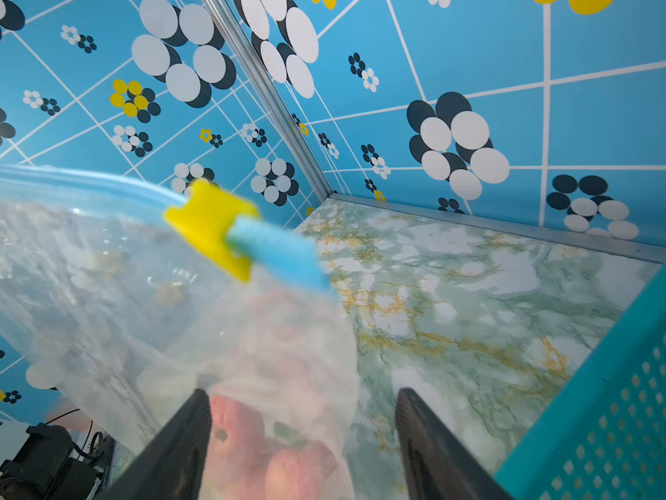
1. gripper to the basket at [601, 448]: go left or go right?
Right
2. What is the remaining forward travel for the fingers to reach the basket at [601, 448]?
32 millimetres
3. in gripper frame, up/down to the basket at [601, 448]?
Down 78 millimetres
